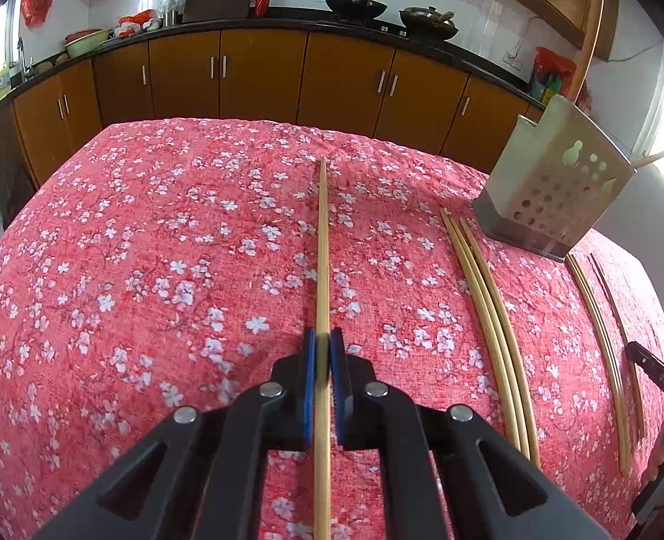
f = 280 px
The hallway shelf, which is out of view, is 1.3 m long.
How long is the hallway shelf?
The hallway shelf is 1.3 m long.
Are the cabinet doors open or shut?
Shut
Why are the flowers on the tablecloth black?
They're white, not black.
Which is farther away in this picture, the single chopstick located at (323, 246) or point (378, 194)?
point (378, 194)
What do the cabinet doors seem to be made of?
Brown wood
